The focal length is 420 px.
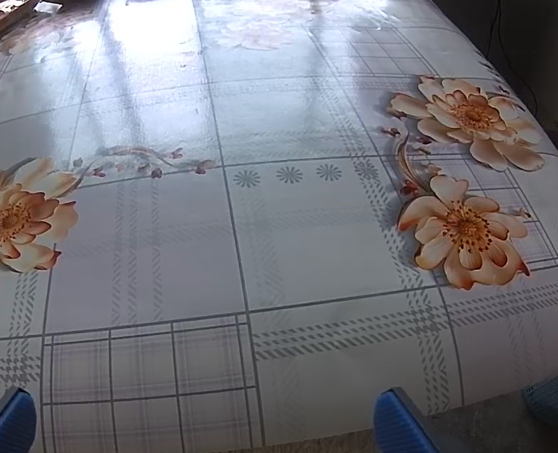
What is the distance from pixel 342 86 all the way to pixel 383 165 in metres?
0.095

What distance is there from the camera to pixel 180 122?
29.2cm

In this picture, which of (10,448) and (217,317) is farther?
(217,317)

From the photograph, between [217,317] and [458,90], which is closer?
[217,317]

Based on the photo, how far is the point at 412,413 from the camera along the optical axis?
0.095 meters

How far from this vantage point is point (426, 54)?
37.8 centimetres

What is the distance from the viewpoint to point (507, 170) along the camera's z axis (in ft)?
0.932

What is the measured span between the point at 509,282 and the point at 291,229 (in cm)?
13.6

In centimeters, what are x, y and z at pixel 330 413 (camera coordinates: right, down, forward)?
(2.7, 8.5, 18.0)

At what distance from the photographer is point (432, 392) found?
0.190 meters

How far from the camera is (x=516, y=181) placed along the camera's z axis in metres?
0.278

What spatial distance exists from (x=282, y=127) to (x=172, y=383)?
0.621ft

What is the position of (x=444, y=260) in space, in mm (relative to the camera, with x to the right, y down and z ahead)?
(97, 17, 230)

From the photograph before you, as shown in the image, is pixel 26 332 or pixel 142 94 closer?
pixel 26 332

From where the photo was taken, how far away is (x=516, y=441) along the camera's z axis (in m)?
0.609

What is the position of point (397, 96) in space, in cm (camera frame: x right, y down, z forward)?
(10.0, -10.8, 32.6)

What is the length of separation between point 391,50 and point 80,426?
39.7 centimetres

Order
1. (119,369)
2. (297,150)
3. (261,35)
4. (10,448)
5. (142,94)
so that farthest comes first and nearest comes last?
1. (261,35)
2. (142,94)
3. (297,150)
4. (119,369)
5. (10,448)

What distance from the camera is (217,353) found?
189mm

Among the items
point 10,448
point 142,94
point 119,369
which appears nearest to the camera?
point 10,448

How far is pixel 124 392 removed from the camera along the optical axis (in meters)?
0.173

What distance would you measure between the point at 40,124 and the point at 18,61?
15.0 centimetres

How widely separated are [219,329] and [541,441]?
29.96 inches
